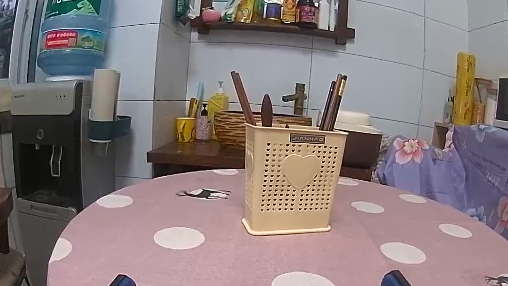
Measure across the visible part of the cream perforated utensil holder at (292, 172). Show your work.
Real size ≈ 15.6 cm
Edges: (292, 233), (296, 126)
Size in pixels = √((296 − 292)² + (233 − 126)²) = 107 px
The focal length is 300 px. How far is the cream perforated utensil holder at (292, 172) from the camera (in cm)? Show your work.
Distance from the camera = focal length × real size / size in pixels = 300 × 15.6 / 107 = 43.7 cm
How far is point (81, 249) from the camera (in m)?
0.33
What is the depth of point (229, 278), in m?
0.32
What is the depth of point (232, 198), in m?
0.58
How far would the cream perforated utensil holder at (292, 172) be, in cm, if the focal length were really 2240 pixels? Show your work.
Distance from the camera = focal length × real size / size in pixels = 2240 × 15.6 / 107 = 326.6 cm
